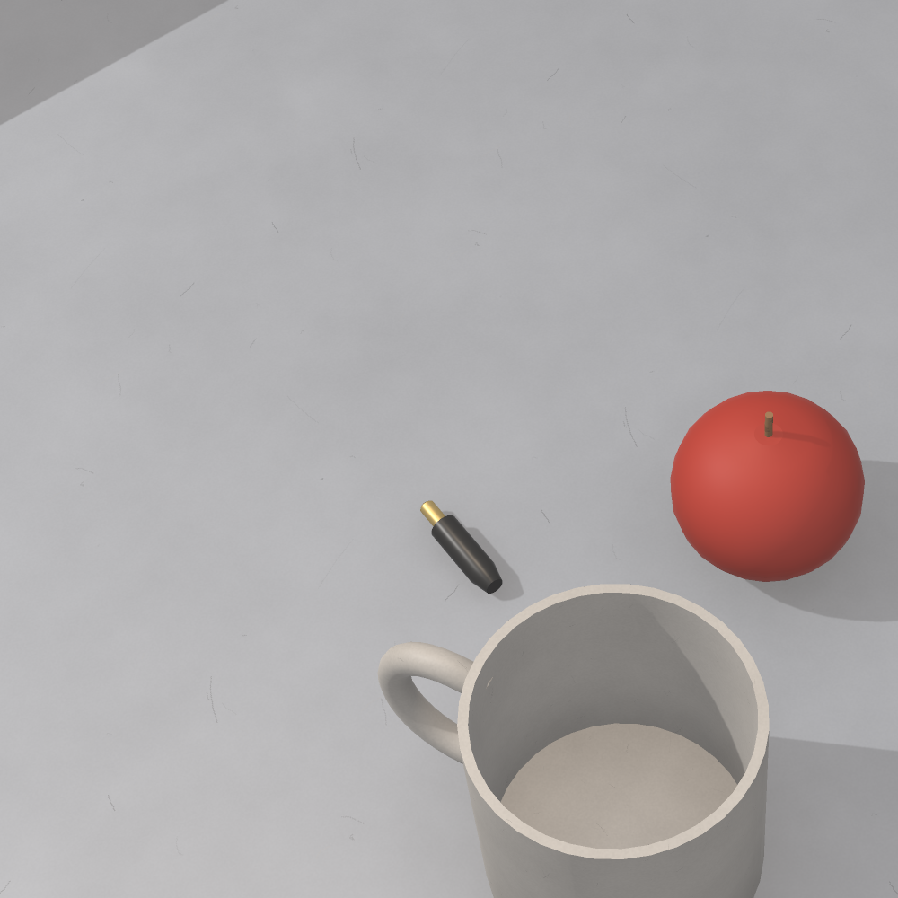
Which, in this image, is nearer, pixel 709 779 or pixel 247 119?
pixel 709 779

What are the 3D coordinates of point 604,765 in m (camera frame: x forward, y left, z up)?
(0.658, -0.049, -0.099)

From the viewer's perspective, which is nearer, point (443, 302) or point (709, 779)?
point (709, 779)

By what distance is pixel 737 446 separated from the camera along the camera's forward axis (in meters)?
0.66

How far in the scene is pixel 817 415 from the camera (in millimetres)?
669

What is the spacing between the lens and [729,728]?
2.065 feet

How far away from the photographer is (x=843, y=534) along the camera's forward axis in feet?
2.19

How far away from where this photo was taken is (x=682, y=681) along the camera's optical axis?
2.076ft

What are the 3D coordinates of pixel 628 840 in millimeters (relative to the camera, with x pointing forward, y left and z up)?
(643, -55, -119)

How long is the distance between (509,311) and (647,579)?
12.8 cm

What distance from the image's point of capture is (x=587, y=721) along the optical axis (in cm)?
66.3

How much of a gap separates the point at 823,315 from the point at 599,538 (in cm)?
12.4

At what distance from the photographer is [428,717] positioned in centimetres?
64.4

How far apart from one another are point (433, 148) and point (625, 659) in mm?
272

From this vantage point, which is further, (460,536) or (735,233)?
(735,233)

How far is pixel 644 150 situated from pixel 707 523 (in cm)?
20.5

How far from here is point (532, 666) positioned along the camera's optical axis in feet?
2.04

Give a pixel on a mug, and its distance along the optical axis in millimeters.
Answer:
(603, 746), 662 millimeters
